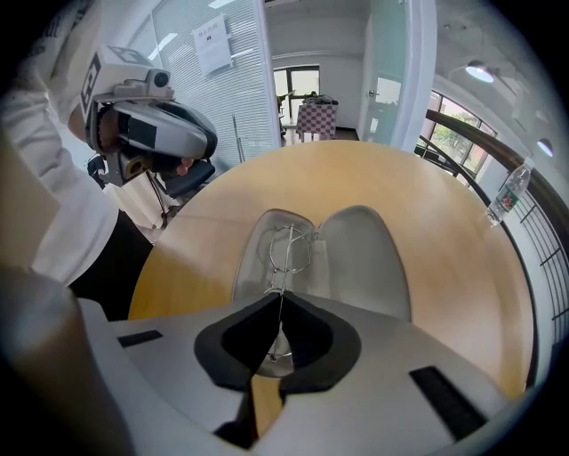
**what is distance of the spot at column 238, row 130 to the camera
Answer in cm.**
105.6 cm

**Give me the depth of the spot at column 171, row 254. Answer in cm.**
18.9 cm

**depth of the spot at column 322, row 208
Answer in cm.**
22.0 cm

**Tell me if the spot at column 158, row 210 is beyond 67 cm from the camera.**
yes

